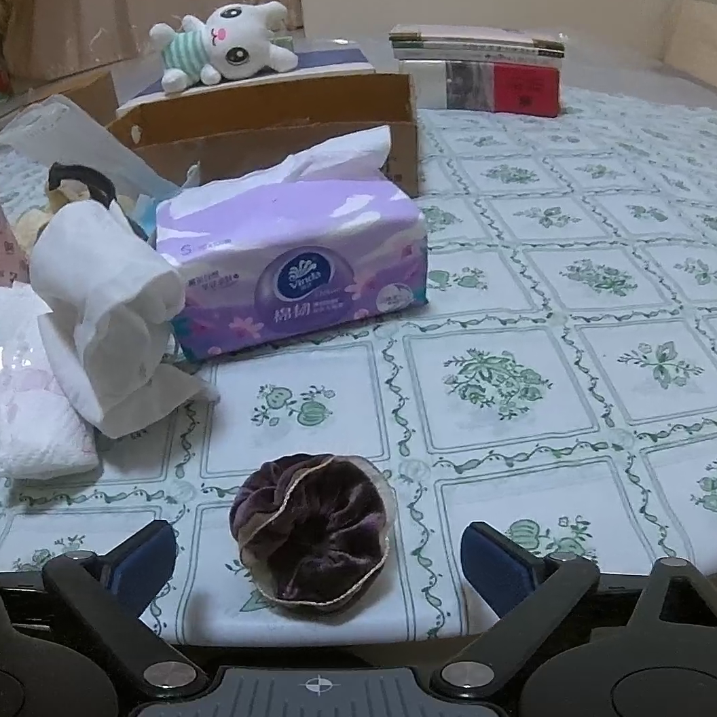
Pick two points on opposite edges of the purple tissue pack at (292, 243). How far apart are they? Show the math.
Real span ≈ 8.0 cm
Opposite edges: (279, 182), (311, 332)
Span in the image = √((311 - 279)² + (332 - 182)²) = 153 px
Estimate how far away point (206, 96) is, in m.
0.515
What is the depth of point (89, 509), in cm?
21.4
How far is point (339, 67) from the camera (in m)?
0.568
